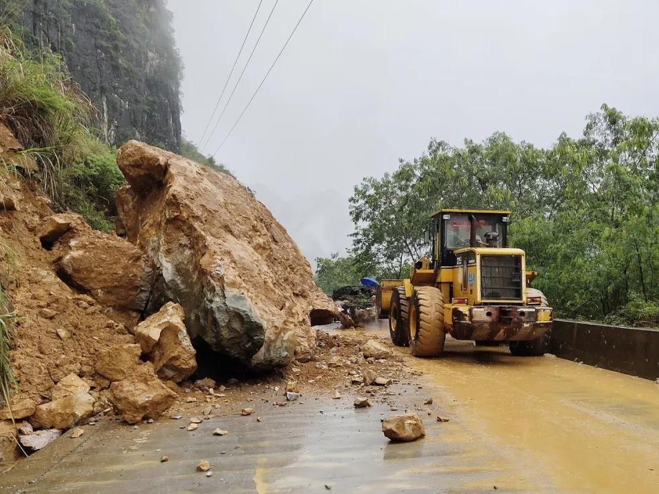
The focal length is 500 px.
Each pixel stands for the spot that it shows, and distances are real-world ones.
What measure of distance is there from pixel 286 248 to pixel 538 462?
6.49 m

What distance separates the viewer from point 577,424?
186 inches

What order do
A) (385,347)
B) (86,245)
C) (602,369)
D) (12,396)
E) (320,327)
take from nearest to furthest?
(12,396)
(86,245)
(602,369)
(385,347)
(320,327)

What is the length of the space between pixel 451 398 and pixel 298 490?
3059mm

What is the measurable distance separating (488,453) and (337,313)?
20.7 feet

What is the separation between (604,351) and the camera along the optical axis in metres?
7.76

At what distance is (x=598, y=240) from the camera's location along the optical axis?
9.81 meters

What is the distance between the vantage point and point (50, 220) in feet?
21.1

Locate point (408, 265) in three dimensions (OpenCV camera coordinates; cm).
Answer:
(377, 89, 2394)

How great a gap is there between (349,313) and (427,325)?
27.0ft

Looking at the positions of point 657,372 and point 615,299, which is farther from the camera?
point 615,299

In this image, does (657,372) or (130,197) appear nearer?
(657,372)

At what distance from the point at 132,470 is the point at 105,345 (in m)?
2.23

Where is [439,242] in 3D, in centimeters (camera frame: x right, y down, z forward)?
(219, -8, 1002)

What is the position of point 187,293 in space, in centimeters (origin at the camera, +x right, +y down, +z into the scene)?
(-177, 58, 632)

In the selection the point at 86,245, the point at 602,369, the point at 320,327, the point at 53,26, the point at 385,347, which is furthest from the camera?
the point at 53,26

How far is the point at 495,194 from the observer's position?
1514 centimetres

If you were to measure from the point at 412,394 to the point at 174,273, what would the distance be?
3.35 metres

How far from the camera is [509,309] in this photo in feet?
26.4

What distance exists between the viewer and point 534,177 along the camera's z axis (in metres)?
18.3

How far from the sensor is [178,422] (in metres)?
4.74

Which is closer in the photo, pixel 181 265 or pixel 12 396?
pixel 12 396

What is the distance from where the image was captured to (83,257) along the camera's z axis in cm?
629
